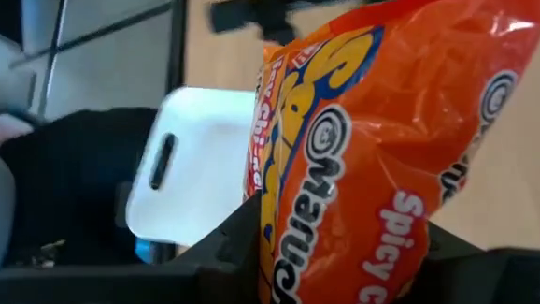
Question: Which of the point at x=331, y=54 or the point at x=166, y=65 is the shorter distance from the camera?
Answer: the point at x=331, y=54

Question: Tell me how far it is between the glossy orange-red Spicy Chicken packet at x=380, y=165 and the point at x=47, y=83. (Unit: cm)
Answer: 242 centimetres

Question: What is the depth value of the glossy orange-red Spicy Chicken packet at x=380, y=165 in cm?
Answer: 6 centimetres

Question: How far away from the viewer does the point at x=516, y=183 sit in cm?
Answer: 23 centimetres

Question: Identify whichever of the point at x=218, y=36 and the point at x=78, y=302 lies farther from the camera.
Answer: the point at x=218, y=36

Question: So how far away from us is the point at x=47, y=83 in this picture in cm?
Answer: 196 centimetres

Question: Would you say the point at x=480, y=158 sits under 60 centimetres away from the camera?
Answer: yes

